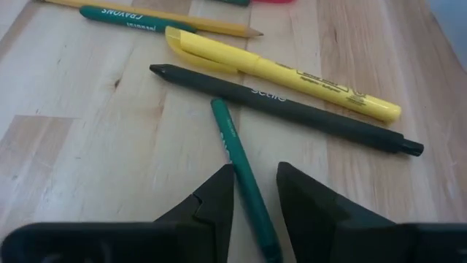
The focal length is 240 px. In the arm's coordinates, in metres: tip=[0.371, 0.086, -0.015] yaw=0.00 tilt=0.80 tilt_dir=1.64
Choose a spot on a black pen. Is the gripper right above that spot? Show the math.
Black pen: pixel (292, 113)
Spot straight below the gripper: (257, 173)
Offset right in the image ≈ 0.019 m
Offset up in the image ≈ 0.030 m
Image right, in the arm's axes = (cos(yaw), sin(yaw)) = (cos(0.00), sin(0.00)) = (1.000, 0.000)
Image up, in the arm's axes = (-sin(yaw), cos(yaw)) = (0.000, 1.000)
Move = offset right * image right + offset up * image up = 0.019 * (1.000, 0.000) + 0.030 * (0.000, 1.000) = (0.019, 0.030) m
Goal = tip + move = (0.371, 0.086) + (0.019, 0.030) = (0.390, 0.116) m
Length of the move = sqrt(0.019^2 + 0.030^2) = 0.036 m
Lined up (within 0.02 m)? 0.036 >= 0.02, so no
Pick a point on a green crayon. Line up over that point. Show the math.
Green crayon: pixel (230, 139)
Spot straight below the gripper: (257, 173)
Offset right in the image ≈ -0.012 m
Offset up in the image ≈ 0.017 m
Image right, in the arm's axes = (cos(yaw), sin(yaw)) = (cos(0.00), sin(0.00)) = (1.000, 0.000)
Image up, in the arm's axes = (-sin(yaw), cos(yaw)) = (0.000, 1.000)
Move = offset right * image right + offset up * image up = -0.012 * (1.000, 0.000) + 0.017 * (0.000, 1.000) = (-0.012, 0.017) m
Goal = tip + move = (0.371, 0.086) + (-0.012, 0.017) = (0.359, 0.103) m
Length of the move = sqrt((-0.012)^2 + 0.017^2) = 0.021 m
Lined up before the move (within 0.02 m)? 0.021 >= 0.02, so no
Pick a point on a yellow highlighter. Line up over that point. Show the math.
Yellow highlighter: pixel (292, 73)
Spot straight below the gripper: (257, 173)
Offset right in the image ≈ 0.021 m
Offset up in the image ≈ 0.052 m
Image right, in the arm's axes = (cos(yaw), sin(yaw)) = (cos(0.00), sin(0.00)) = (1.000, 0.000)
Image up, in the arm's axes = (-sin(yaw), cos(yaw)) = (0.000, 1.000)
Move = offset right * image right + offset up * image up = 0.021 * (1.000, 0.000) + 0.052 * (0.000, 1.000) = (0.021, 0.052) m
Goal = tip + move = (0.371, 0.086) + (0.021, 0.052) = (0.392, 0.138) m
Length of the move = sqrt(0.021^2 + 0.052^2) = 0.056 m
Lined up before the move (within 0.02 m)? 0.056 >= 0.02, so no
